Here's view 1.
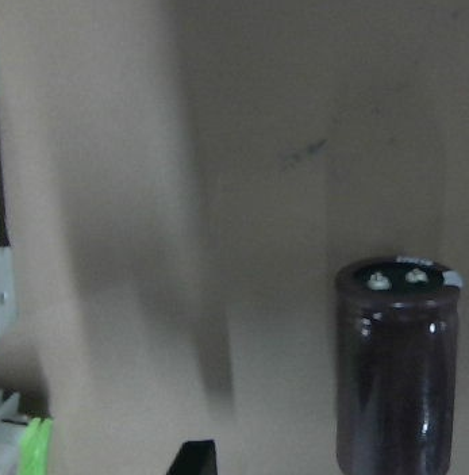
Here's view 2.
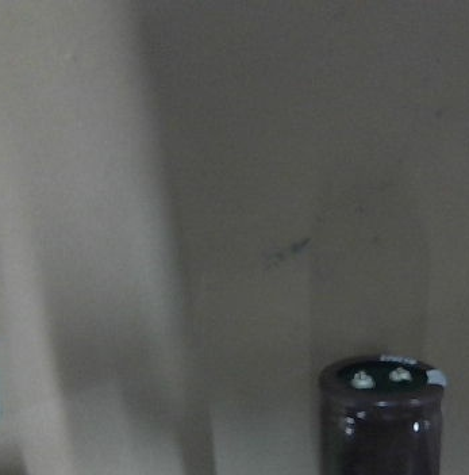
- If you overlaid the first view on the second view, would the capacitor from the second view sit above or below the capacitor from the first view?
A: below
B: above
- A
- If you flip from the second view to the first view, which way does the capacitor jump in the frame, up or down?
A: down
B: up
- B
